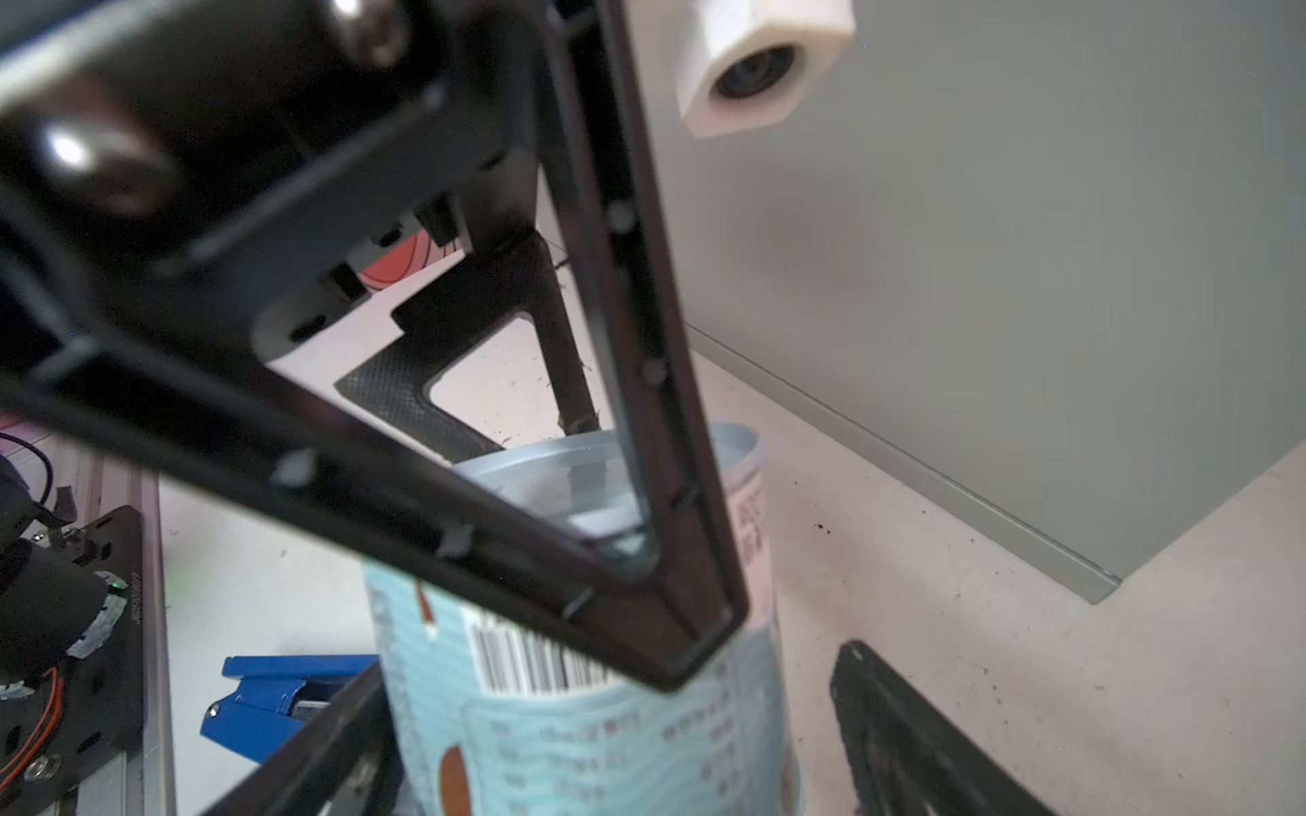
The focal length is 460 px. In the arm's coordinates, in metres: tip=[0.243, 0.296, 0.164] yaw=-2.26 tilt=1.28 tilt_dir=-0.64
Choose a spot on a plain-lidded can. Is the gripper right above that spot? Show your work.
Plain-lidded can: at (528, 732)
Spot straight below the gripper: (673, 800)
Offset right in the image ≈ -0.006 m
Offset up in the image ≈ -0.018 m, after correcting for the viewing angle (in raw pixels, the point is above the landing spot)
Image right, in the arm's axes = (cos(yaw), sin(yaw)) = (cos(-2.26), sin(-2.26)) = (-0.636, -0.772)
Image up, in the arm's axes = (-sin(yaw), cos(yaw)) = (0.772, -0.636)
Move = offset right × image right + offset up × image up = -0.006 × (-0.636, -0.772) + (-0.018) × (0.772, -0.636) = (-0.010, 0.016) m
New position = tip + move = (0.243, 0.296) + (-0.010, 0.016) = (0.233, 0.312) m
Length of the move = √((-0.010)² + 0.016²) = 0.019 m
Lined up (within 0.02 m)? 0.019 < 0.02, so yes
